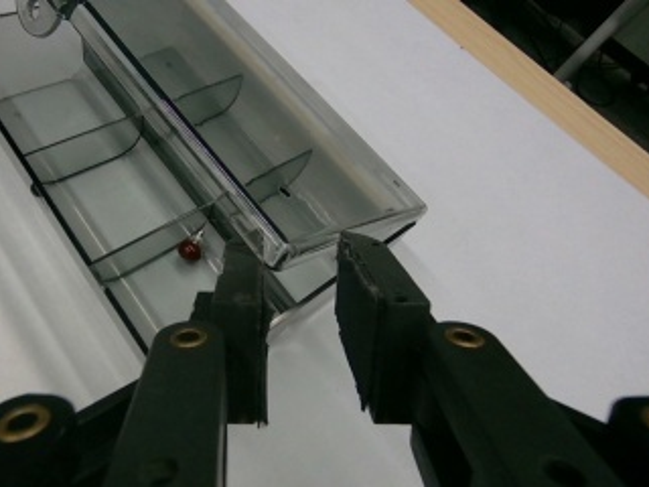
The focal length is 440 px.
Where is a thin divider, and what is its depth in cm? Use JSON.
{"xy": [84, 151], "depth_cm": 20.8}
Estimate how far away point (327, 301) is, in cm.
21.3
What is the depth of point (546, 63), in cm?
160.6
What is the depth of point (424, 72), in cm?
32.1
